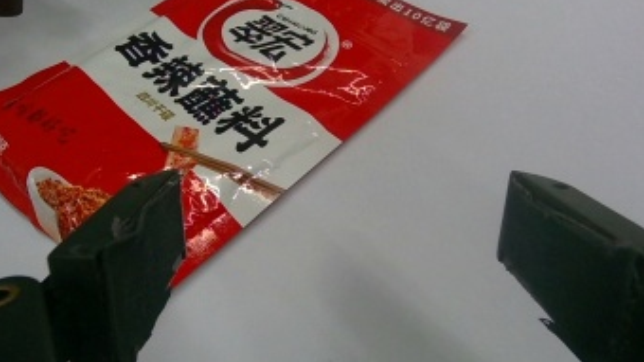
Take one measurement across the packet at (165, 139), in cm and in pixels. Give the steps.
Actual size ≈ 22.5 cm
Endpoints: (24, 213), (419, 8)
Apparent size = √((419 − 24)² + (213 − 8)²) = 445 px
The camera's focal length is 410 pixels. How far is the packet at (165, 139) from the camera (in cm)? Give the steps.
Distance = focal length × actual size ÷ apparent size = 410 × 22.5 ÷ 445 = 20.7 cm
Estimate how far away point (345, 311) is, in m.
0.148
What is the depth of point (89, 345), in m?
0.066
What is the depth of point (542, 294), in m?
0.080
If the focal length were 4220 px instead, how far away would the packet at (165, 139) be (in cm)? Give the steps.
Distance = focal length × actual size ÷ apparent size = 4220 × 22.5 ÷ 445 = 213.4 cm
